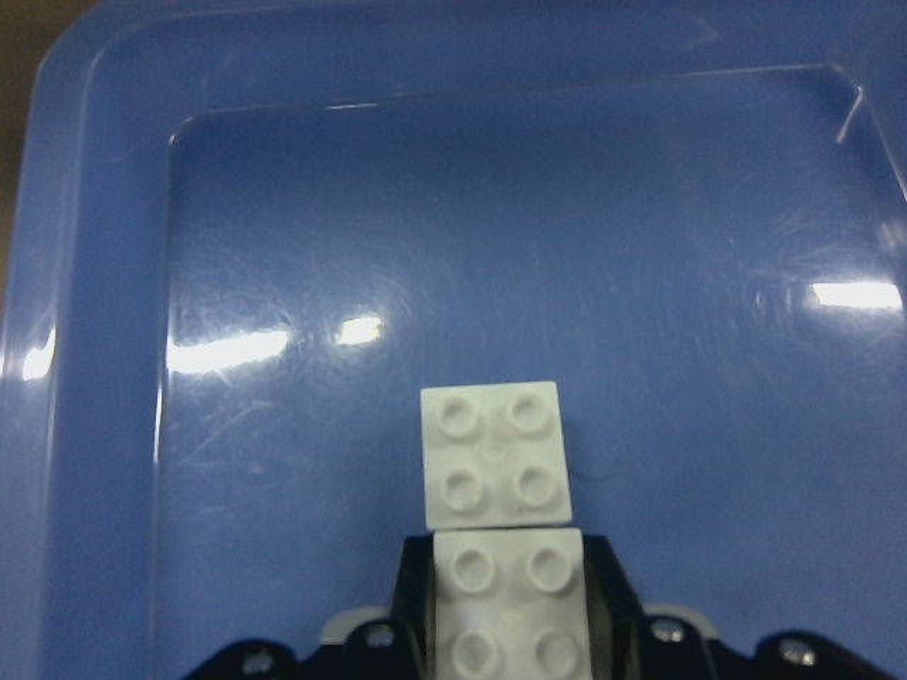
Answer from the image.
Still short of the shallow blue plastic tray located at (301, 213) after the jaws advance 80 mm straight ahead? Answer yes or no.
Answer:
No
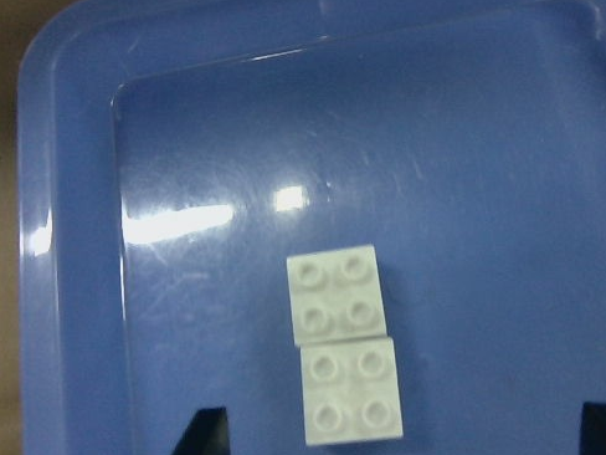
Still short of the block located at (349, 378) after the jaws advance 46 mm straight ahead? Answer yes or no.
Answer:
No
